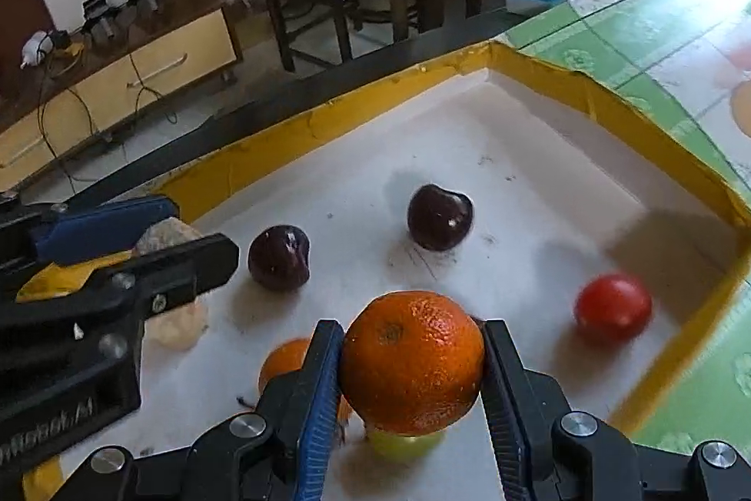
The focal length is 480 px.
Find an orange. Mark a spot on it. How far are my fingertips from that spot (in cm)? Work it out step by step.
Where the fingertips would meet: at (405, 345), depth ~ 12.9 cm
Orange: at (413, 354), depth ~ 9.9 cm
Forward = object depth - fingertip depth = 9.9 - 12.9 = -3.0 cm
Right of the fingertips ~ 0.1 cm
Down from the fingertips ~ -0.7 cm
Distance = sqrt(forward**2 + right**2 + down**2) = sqrt((-3.0)**2 + 0.1**2 + (-0.7)**2) = 3.1 cm
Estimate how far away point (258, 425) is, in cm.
7.6
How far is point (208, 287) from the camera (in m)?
0.14
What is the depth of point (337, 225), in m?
0.23
